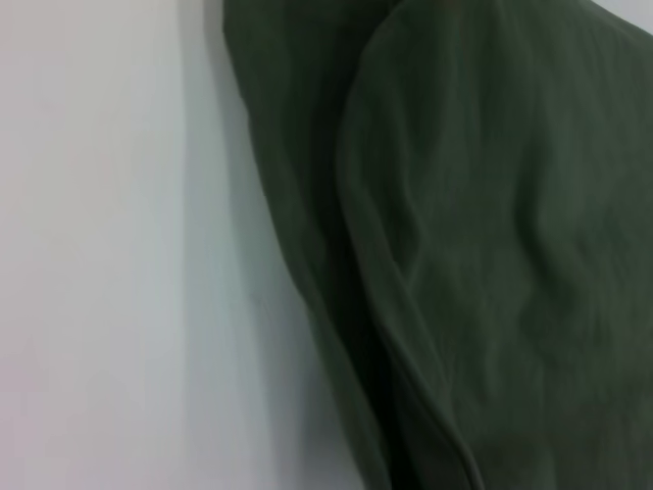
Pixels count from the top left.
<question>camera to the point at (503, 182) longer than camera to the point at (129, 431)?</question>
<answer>Yes.</answer>
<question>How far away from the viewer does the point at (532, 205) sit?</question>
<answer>9.7 inches.</answer>
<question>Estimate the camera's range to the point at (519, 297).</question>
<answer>9.4 inches.</answer>
